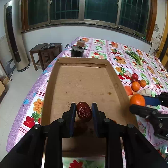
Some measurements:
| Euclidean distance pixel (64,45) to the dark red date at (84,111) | 1.535 m |
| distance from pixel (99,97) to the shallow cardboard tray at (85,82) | 0.066 m |
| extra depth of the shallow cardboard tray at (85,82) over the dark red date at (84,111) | 0.150 m |
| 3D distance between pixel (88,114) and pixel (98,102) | 0.112 m |
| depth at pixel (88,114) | 0.105 m |
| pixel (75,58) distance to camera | 0.292 m |
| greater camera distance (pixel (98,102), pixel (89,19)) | Pixel (89,19) |
